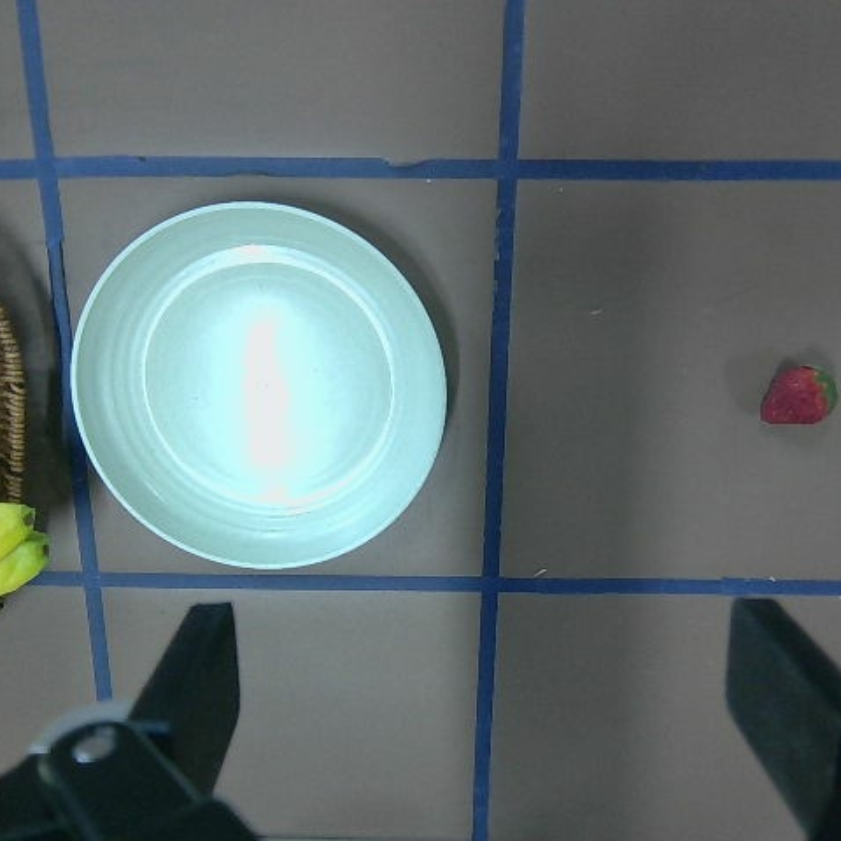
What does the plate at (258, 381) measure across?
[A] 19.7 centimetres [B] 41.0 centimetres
[A]
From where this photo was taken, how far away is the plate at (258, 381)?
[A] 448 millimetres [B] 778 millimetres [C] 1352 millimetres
[A]
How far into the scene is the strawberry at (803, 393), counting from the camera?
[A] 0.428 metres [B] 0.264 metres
[A]
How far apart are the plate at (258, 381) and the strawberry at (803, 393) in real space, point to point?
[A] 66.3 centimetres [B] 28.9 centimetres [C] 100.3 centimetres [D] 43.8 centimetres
[B]
